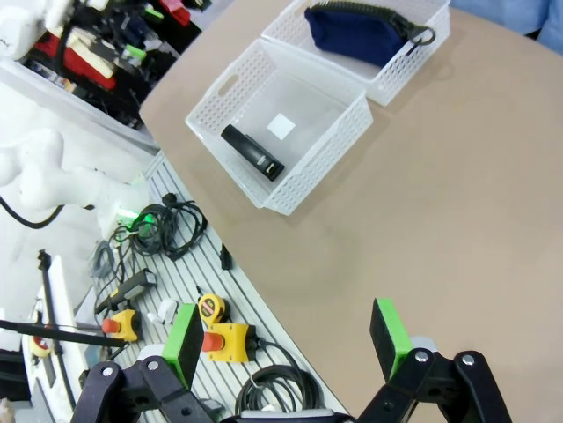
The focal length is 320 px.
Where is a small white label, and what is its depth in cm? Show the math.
Position in the image: (281, 126)
Edges: (273, 134), (288, 118)
Size in the image = √((288 − 273)² + (134 − 118)²) = 22 px
True size ≈ 3.9 cm
Distance from the camera = focal length × true size ÷ size in the image = 320 × 3.9 ÷ 22 = 56.7 cm
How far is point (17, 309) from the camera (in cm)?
156.4
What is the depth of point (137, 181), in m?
0.939
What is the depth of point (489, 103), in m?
0.359
